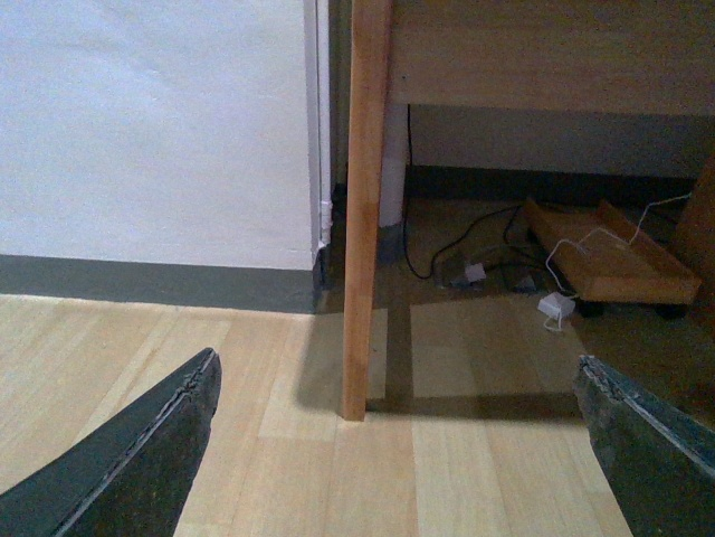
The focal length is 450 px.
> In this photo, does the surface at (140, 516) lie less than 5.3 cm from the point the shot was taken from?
no
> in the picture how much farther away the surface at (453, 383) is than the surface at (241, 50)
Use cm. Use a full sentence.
In this image, the surface at (453, 383) is behind the surface at (241, 50) by roughly 13.4 cm.
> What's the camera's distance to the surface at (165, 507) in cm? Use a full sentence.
The surface at (165, 507) lies at roughly 8.0 cm from the camera.
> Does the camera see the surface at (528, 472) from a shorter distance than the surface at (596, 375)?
no
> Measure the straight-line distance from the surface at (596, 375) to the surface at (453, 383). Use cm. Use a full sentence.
The 3D distance between the surface at (596, 375) and the surface at (453, 383) comes to 74.6 cm.
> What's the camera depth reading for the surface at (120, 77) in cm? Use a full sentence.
In this image, the depth of the surface at (120, 77) is roughly 69.7 cm.
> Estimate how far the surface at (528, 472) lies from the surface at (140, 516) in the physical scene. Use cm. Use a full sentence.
Taking depth into account, the surface at (140, 516) and the surface at (528, 472) are 68.8 cm apart.
